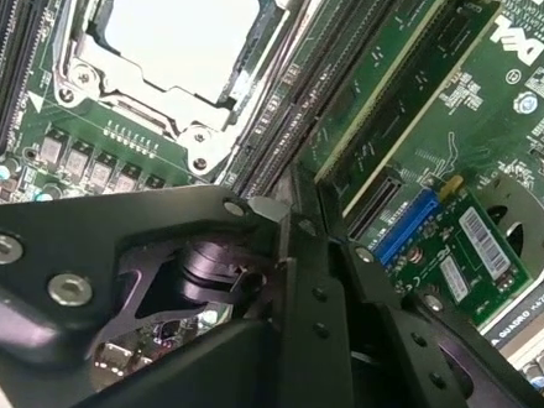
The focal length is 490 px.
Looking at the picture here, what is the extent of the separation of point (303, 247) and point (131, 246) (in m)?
0.047

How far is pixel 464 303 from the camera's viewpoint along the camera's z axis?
15.0cm

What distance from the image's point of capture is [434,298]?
0.125 meters

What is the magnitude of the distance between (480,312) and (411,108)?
0.220 ft

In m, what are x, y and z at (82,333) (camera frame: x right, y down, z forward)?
(-0.027, 0.018, 0.069)

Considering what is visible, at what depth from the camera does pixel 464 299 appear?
0.151 m

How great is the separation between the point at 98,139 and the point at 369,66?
107mm

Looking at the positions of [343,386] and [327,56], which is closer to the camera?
[343,386]

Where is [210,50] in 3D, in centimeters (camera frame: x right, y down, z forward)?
(-2.1, -5.2, 16.9)

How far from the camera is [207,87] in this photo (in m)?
0.176

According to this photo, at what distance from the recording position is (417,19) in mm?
150

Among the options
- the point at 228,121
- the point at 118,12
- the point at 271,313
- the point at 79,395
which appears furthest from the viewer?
the point at 228,121

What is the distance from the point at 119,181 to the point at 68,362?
0.135 meters

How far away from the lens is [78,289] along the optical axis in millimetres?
73

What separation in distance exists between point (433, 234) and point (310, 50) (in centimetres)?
8.1

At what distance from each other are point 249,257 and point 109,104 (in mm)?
99

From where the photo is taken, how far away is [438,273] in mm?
169

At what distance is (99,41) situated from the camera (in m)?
0.170

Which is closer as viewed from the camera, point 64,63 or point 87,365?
point 87,365

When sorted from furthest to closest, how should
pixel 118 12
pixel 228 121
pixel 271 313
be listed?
1. pixel 228 121
2. pixel 118 12
3. pixel 271 313

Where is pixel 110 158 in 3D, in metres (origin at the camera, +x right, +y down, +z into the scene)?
(-0.065, -0.018, 0.196)

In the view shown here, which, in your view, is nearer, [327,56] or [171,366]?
[171,366]

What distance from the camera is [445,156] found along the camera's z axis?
19.1cm
